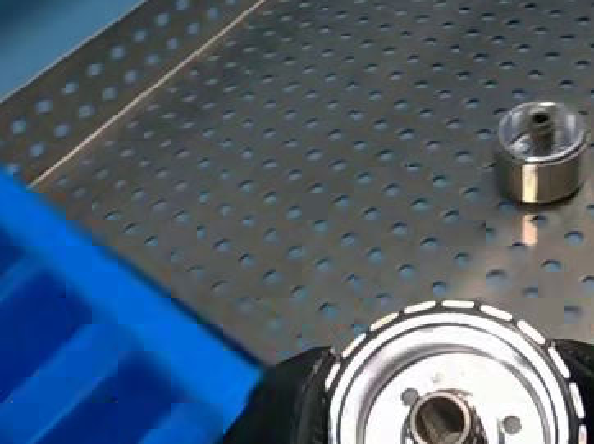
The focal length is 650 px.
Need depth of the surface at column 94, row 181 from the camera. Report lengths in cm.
35.3 cm
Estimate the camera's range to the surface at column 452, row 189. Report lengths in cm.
27.8 cm
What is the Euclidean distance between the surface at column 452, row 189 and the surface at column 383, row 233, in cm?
3.7 cm
